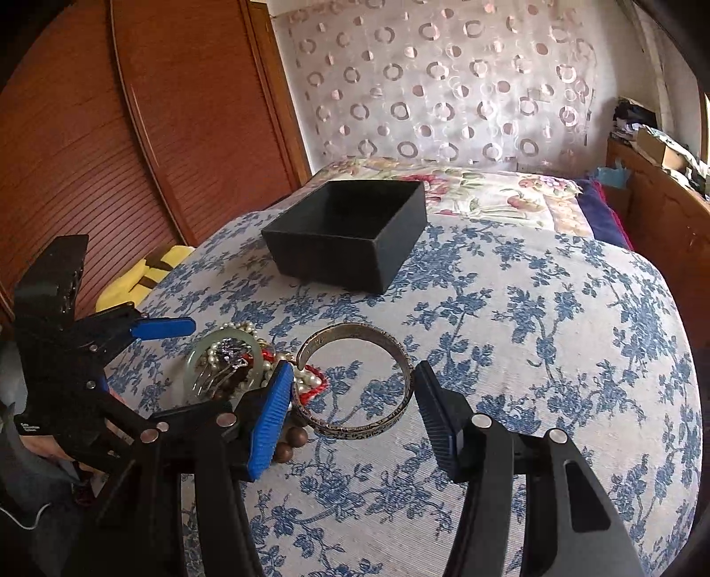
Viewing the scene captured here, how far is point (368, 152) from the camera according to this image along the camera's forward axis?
1992mm

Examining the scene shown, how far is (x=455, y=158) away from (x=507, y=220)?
1.268m

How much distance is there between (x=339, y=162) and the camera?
1391 millimetres

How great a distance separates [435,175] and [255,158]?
0.845 m

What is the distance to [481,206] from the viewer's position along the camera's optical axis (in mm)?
884

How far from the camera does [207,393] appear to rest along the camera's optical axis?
7.48 inches

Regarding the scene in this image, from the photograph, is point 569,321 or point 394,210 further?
point 394,210

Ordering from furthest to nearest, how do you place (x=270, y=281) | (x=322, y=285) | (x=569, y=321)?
(x=270, y=281)
(x=322, y=285)
(x=569, y=321)

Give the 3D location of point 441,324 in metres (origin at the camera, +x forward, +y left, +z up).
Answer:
(0.199, -0.066, -0.019)

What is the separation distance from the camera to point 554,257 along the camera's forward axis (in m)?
0.222

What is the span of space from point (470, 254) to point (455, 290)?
0.184ft

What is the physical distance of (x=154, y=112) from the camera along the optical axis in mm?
577

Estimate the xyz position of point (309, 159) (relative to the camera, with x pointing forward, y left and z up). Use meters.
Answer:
(2.220, 0.403, 1.262)

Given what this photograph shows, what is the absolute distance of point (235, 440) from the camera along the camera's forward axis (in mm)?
69

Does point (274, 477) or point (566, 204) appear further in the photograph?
point (566, 204)

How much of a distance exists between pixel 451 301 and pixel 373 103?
2.079 metres

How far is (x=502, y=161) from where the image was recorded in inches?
62.88

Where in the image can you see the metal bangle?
(355, 382)
